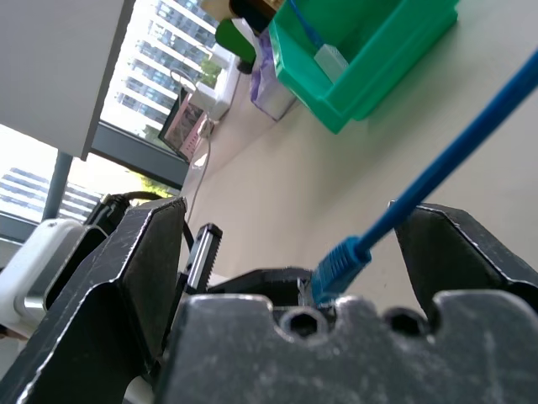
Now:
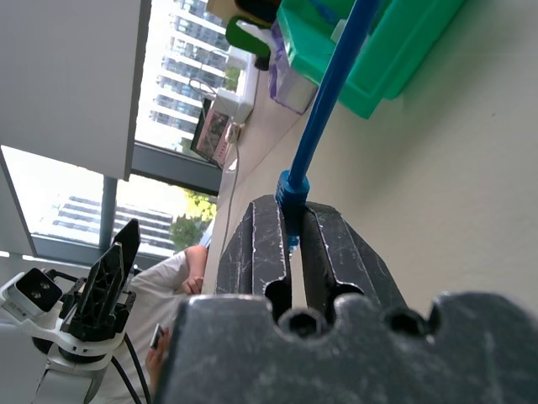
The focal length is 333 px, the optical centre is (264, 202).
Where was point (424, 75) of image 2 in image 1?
[388, 105]
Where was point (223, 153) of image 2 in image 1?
[191, 146]
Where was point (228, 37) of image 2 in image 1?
[217, 36]
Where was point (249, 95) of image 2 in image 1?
[227, 94]
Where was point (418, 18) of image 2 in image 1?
[389, 58]
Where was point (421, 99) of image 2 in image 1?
[383, 125]
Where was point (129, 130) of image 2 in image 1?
[96, 108]
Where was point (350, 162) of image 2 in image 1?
[317, 169]
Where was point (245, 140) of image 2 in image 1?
[218, 137]
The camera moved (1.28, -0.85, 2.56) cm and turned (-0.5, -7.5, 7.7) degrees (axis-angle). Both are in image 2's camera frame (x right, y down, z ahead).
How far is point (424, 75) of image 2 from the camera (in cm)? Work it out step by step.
Same point in image 1: (388, 105)
Lens distortion: small
With the camera's turn undone = (388, 105) rotated by (0.5, 7.5, -7.7) degrees = (425, 76)
Disparity in x = 425 - 424 = 1 px, too small to triangulate
Estimated depth ≈ 21.4 cm
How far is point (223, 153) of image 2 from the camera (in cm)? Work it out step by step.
Same point in image 1: (191, 146)
Lens distortion: small
With the camera's turn undone = (191, 146) rotated by (0.5, 7.5, -7.7) degrees = (229, 151)
Disparity in x = 229 - 223 = 6 px, too small to triangulate
Estimated depth ≈ 86.9 cm
